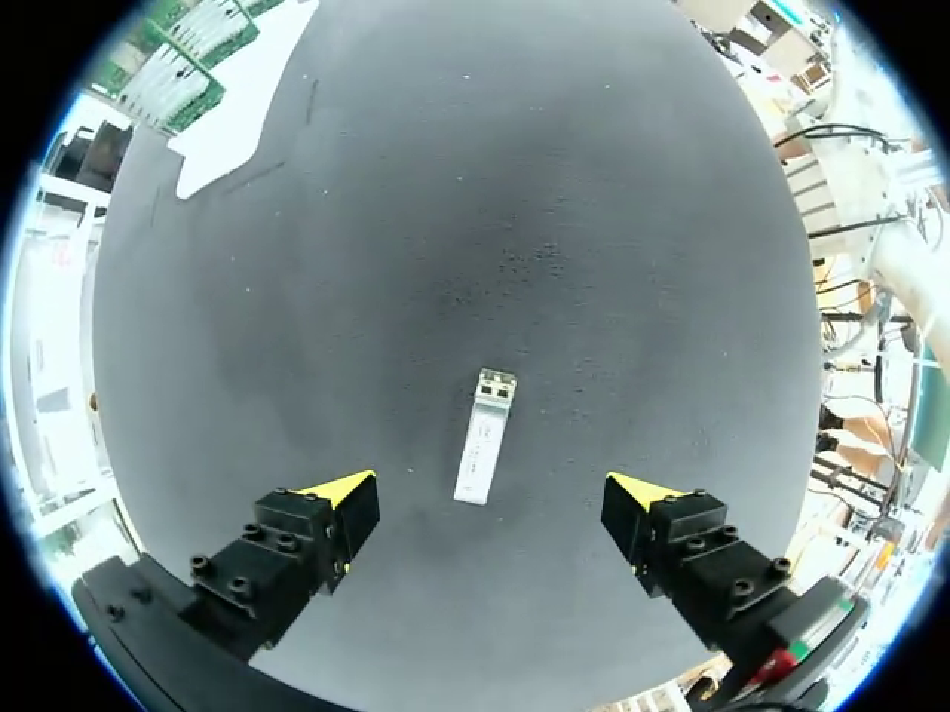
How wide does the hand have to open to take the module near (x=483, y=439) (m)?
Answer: 0.014 metres.
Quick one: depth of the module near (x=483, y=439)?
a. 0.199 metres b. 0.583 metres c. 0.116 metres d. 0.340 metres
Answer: c. 0.116 metres
